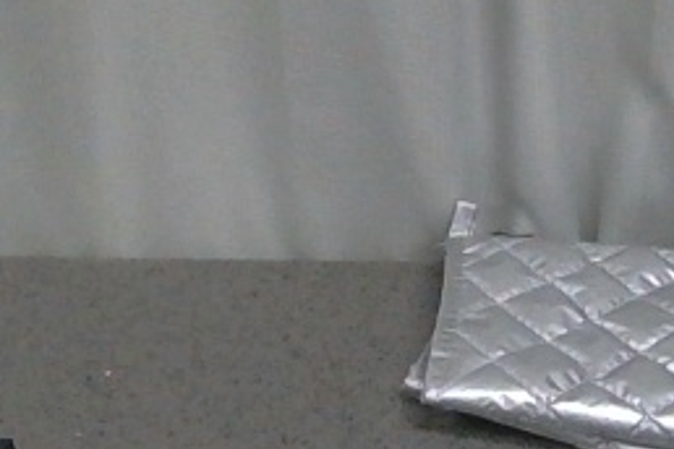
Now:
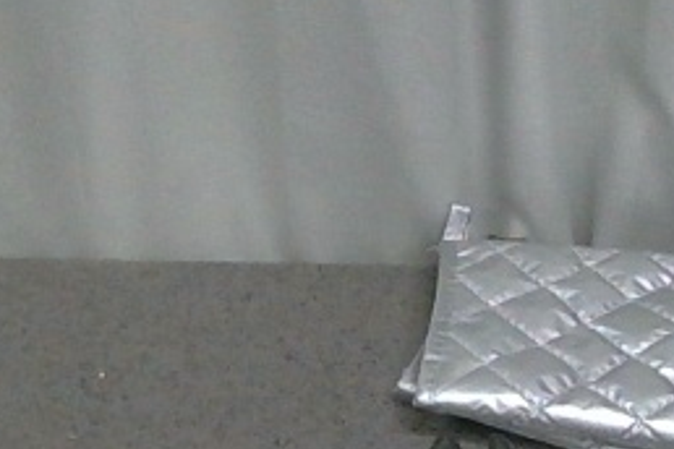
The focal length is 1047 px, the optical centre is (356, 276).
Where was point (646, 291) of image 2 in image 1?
[653, 287]
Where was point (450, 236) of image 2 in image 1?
[456, 232]
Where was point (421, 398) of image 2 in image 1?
[429, 395]
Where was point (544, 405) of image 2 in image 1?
[552, 402]
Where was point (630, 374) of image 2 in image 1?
[638, 370]
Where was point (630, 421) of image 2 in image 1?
[638, 417]
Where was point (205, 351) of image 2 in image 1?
[211, 348]
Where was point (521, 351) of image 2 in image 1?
[528, 347]
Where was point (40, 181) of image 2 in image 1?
[45, 179]
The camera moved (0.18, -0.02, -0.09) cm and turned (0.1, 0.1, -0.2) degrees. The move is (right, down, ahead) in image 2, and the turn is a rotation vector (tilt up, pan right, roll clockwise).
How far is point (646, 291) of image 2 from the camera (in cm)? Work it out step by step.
Same point in image 1: (653, 287)
Lens distortion: small
Corrected for the turn = (653, 287) rotated by (-0.1, -0.1, 0.2) degrees = (651, 290)
Disparity in x = 651 − 646 = 5 px, too small to triangulate
Depth by eye ≈ 56.3 cm
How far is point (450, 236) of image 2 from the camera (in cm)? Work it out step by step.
Same point in image 1: (456, 232)
Lens distortion: small
Corrected for the turn = (456, 232) rotated by (-0.1, -0.1, 0.2) degrees = (454, 234)
Disparity in x = 454 − 450 = 4 px, too small to triangulate
Depth by eye ≈ 60.4 cm
